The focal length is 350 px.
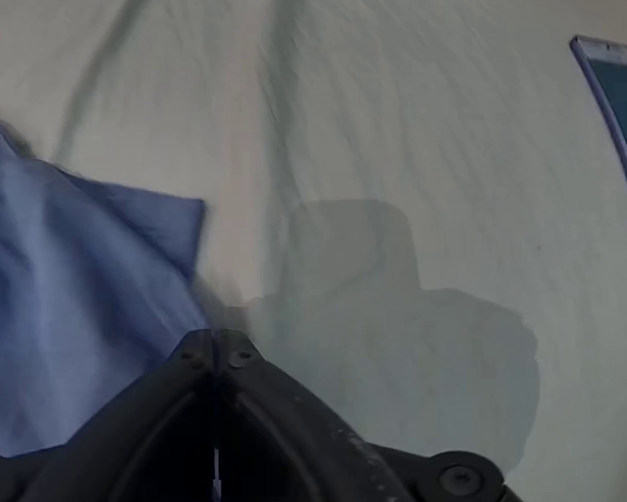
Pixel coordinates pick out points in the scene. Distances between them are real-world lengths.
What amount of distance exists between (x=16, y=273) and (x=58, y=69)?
153mm

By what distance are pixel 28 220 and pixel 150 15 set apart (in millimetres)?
164

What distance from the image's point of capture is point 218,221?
5.74 inches

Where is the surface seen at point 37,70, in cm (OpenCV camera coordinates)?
(-20.3, -13.1, 17.8)

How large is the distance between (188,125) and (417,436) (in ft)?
0.569

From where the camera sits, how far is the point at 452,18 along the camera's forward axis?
0.560 ft

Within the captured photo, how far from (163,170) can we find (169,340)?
80 mm

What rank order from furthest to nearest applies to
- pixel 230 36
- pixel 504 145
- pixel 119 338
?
pixel 230 36 → pixel 504 145 → pixel 119 338

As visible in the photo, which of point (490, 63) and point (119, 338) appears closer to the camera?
point (119, 338)

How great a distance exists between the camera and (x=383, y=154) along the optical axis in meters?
0.151

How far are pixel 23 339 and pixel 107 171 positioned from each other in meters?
0.098

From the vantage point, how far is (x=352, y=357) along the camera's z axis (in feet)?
0.434

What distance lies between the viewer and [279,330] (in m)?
0.135

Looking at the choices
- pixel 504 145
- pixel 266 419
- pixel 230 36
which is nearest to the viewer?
pixel 266 419

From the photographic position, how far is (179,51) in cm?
17.2

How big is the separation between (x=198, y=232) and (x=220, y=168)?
3.2cm

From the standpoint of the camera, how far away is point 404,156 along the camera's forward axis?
150 millimetres

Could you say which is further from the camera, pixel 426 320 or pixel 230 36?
pixel 230 36

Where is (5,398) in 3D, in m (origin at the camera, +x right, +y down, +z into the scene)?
(-0.138, 0.082, 0.116)

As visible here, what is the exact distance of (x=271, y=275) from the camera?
0.140 metres

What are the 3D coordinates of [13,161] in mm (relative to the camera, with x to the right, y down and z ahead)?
(-173, -46, 146)

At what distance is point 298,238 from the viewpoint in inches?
5.64

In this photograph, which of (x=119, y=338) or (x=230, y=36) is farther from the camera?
(x=230, y=36)
